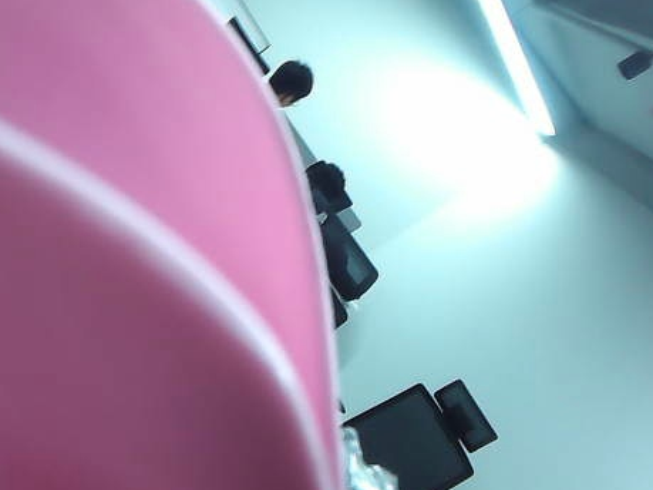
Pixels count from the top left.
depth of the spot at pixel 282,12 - 427 cm
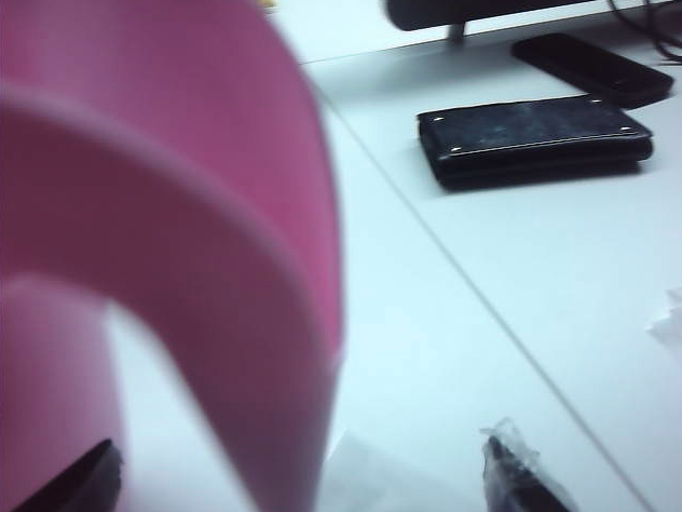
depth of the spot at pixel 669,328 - 27 cm
